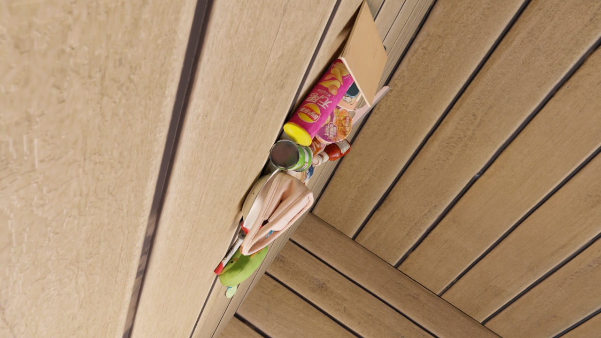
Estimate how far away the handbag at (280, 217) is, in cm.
109.0
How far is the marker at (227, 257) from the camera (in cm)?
125.1
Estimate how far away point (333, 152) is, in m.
1.38
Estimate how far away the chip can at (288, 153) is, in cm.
106.8
